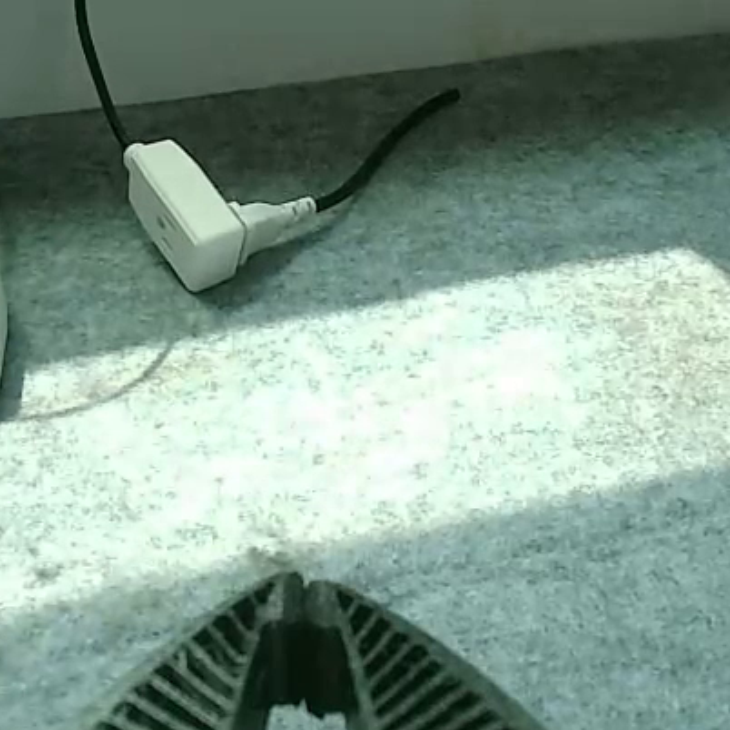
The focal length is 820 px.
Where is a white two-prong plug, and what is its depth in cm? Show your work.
Pixel: (204, 235)
Edges: (171, 140), (256, 252)
Apparent size = √((256 − 171)² + (252 − 140)²) = 141 px
Physical size ≈ 4.9 cm
Distance from the camera = focal length × physical size / apparent size = 820 × 4.9 / 141 = 28.5 cm
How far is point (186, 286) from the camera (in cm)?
30.6
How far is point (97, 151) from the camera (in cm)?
37.2
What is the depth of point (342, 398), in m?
0.266
